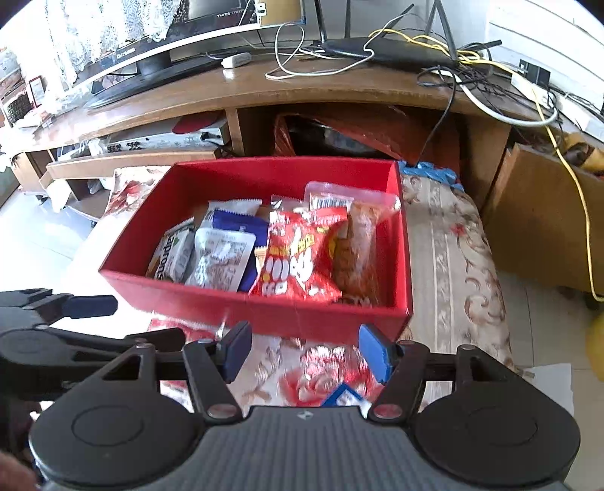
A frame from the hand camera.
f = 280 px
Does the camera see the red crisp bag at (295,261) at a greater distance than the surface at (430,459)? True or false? true
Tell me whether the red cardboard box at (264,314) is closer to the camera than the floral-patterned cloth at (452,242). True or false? true
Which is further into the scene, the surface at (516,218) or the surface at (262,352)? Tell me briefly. The surface at (516,218).
